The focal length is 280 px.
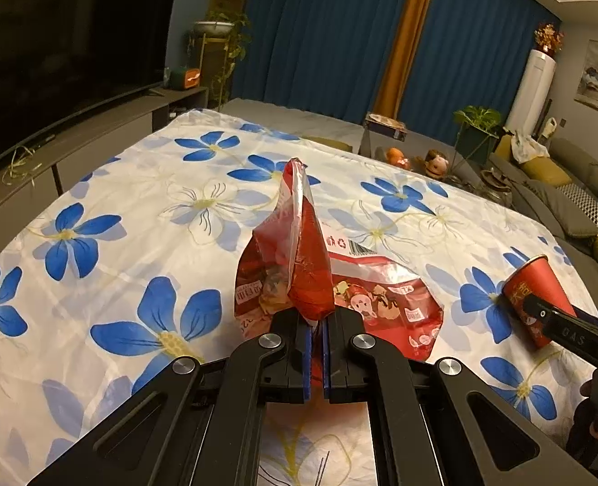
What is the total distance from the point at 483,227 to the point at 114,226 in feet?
1.528

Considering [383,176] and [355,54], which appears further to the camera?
[355,54]

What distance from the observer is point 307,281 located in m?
0.093

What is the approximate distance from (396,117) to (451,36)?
118.5 centimetres

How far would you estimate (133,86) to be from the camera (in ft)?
3.892

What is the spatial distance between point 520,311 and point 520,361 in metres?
0.053

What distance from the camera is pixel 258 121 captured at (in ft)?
7.673

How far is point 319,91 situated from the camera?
2.702 meters

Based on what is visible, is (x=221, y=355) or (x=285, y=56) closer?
(x=221, y=355)

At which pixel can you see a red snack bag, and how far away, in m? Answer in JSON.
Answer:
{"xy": [294, 258], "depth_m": 0.093}

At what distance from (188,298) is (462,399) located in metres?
0.178

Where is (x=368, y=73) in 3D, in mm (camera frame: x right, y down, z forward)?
(723, -1789, 2461)

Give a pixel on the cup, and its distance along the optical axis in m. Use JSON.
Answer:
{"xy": [539, 290], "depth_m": 0.186}

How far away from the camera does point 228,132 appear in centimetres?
41.7

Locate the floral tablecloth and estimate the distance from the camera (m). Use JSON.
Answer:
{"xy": [139, 221], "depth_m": 0.229}

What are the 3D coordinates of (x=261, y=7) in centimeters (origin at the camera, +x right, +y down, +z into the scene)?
(-46.4, -252.1, 216.5)

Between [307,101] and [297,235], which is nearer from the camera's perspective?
[297,235]

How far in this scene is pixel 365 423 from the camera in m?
0.138

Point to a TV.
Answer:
(49, 49)

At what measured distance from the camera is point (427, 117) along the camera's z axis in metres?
2.618

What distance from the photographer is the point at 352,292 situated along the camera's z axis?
143 mm
